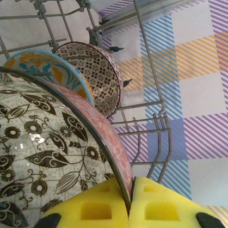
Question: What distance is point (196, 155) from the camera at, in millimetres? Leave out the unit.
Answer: 428

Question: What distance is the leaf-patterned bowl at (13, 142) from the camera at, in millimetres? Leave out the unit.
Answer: 141

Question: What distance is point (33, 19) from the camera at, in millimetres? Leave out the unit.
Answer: 352

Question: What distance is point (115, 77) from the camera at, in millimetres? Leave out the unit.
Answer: 272

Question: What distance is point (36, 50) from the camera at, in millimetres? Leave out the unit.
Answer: 209

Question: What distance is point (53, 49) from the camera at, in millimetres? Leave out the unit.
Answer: 335

